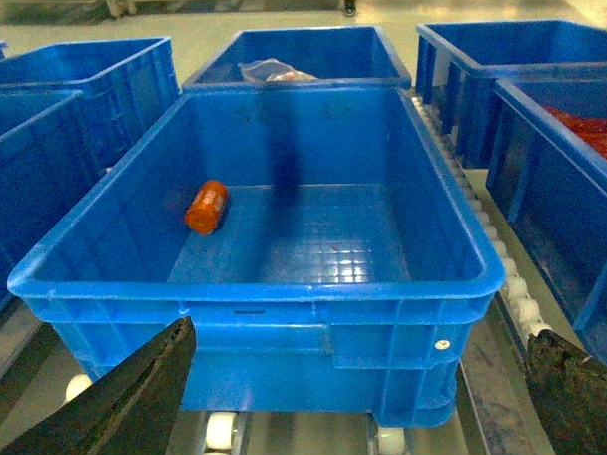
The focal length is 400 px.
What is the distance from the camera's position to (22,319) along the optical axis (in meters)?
0.430

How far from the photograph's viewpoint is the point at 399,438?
328 mm

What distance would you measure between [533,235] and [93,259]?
50.4 cm

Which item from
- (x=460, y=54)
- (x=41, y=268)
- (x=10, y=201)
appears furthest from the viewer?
(x=460, y=54)

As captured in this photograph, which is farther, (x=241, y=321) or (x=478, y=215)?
(x=478, y=215)

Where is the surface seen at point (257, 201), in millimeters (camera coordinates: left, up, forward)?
(74, 42, 642)

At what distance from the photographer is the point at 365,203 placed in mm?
622

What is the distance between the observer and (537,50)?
97.0 cm

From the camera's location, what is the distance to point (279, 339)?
0.813 feet

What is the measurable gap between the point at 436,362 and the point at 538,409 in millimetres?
197

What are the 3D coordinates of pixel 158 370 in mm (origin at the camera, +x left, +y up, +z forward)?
(30, -30, 82)

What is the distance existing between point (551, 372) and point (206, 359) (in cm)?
24.8

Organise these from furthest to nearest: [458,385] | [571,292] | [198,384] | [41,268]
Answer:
[571,292] > [458,385] > [198,384] > [41,268]

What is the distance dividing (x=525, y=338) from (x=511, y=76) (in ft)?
1.297

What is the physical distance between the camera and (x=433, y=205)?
37.5 centimetres

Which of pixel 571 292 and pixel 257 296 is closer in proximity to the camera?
pixel 257 296

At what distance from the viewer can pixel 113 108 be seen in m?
0.739

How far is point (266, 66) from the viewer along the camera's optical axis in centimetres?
81.8

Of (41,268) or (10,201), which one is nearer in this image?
(41,268)

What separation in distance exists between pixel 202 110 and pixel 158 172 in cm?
17.0

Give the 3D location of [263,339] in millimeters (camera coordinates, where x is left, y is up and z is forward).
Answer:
(25, -71, 249)

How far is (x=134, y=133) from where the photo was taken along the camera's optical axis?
811 mm

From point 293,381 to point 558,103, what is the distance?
576 mm
